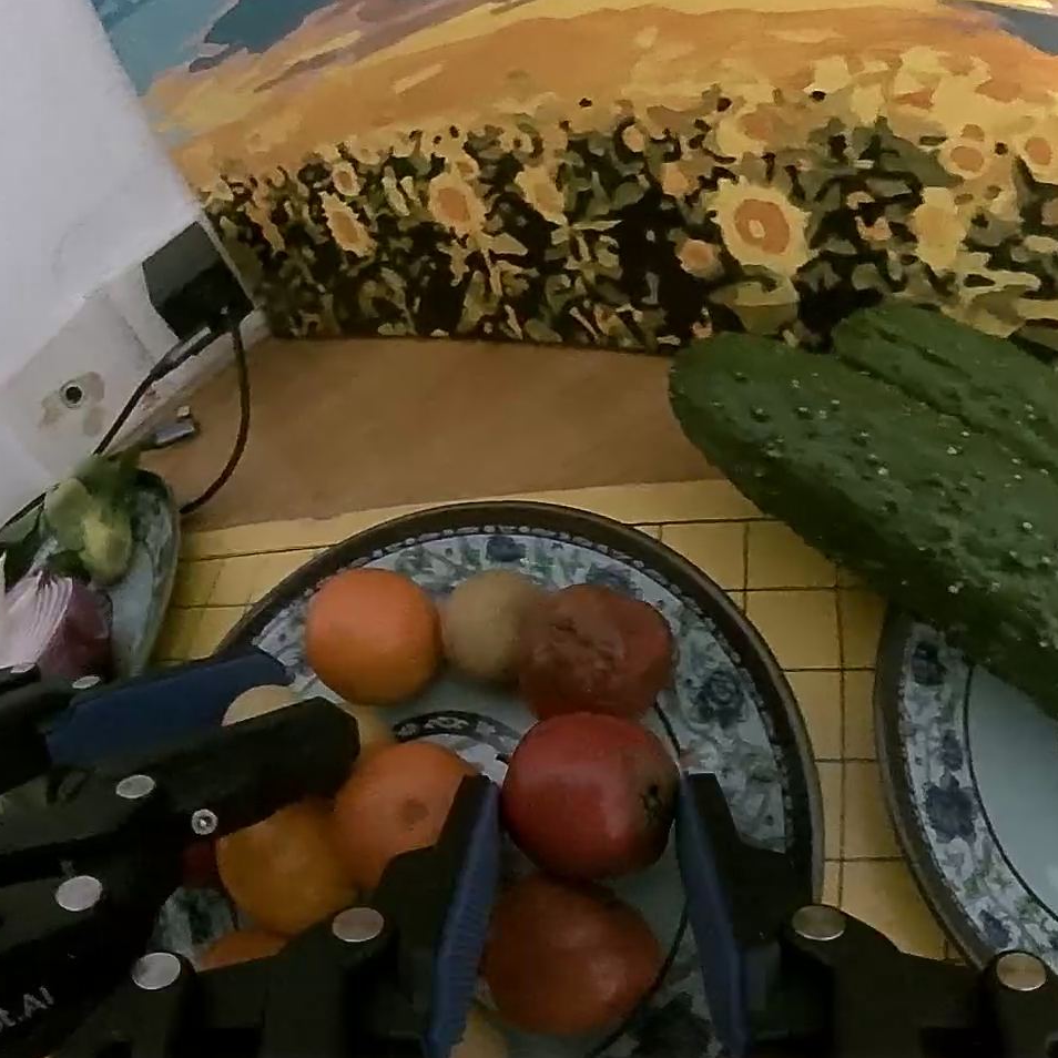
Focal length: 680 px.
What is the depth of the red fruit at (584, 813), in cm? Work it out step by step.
Physical span: about 2.9 cm
Edge pixels: (573, 878), (603, 714)
Span in the image = sqrt((603 - 573)^2 + (878 - 714)^2) = 167 px
Distance = focal length * physical span / span in the image = 680 * 2.9 / 167 = 11.8 cm
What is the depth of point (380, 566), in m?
0.186
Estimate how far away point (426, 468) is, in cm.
23.2
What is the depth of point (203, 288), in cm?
23.9
